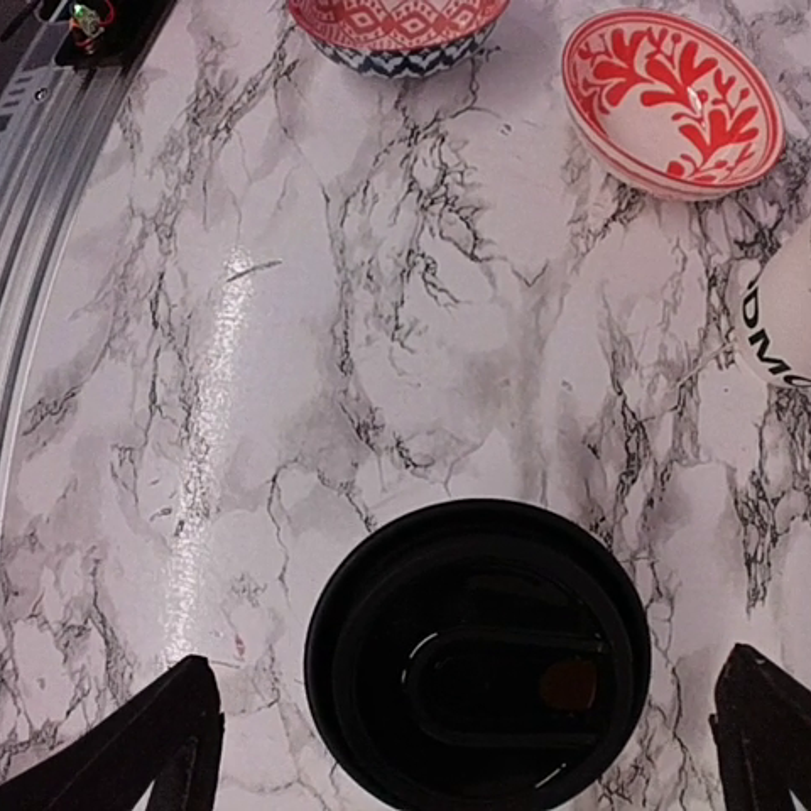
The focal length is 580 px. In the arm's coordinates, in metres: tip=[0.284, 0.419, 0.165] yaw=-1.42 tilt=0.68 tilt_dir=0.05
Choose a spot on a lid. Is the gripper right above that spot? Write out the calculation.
Lid: at (478, 659)
Where the gripper would land: (459, 659)
Offset right in the picture ~ 0.005 m
Offset up in the picture ~ 0.000 m
Picture right, in the arm's axes = (cos(yaw), sin(yaw)) = (cos(-1.42), sin(-1.42)) = (0.150, -0.989)
Picture up, in the arm's axes = (-sin(yaw), cos(yaw)) = (0.989, 0.150)
Move = offset right * picture right + offset up * picture up = 0.005 * (0.150, -0.989) + 0.000 * (0.989, 0.150) = (0.001, -0.005) m
Target = tip + move = (0.284, 0.419) + (0.001, -0.005) = (0.285, 0.414) m
Distance to move = sqrt(0.001**2 + (-0.005)**2) = 0.005 m
Lined up (within 0.02 m)? 0.005 < 0.02, so yes
